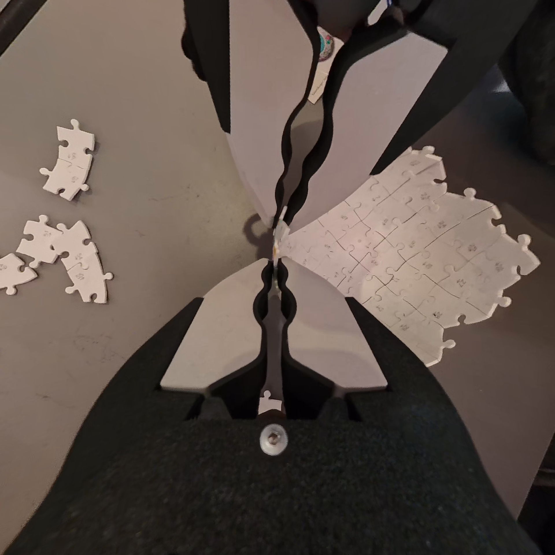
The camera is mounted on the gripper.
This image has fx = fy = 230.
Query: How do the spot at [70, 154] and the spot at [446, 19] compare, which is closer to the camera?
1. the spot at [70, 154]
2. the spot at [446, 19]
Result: 2.
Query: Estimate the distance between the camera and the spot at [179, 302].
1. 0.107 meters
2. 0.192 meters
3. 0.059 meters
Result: 2.
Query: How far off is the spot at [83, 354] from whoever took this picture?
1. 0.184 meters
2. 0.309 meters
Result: 1.
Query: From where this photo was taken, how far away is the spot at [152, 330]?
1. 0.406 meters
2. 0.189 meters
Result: 2.
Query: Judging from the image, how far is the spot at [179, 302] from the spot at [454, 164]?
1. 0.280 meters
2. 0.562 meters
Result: 1.
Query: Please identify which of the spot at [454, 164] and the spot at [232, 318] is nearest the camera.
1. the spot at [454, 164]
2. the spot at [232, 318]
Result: 2.
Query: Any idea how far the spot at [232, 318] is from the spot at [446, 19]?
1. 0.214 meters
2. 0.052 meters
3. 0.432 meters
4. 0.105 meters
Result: 4.
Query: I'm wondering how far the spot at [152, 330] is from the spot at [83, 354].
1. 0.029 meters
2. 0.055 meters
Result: 2.
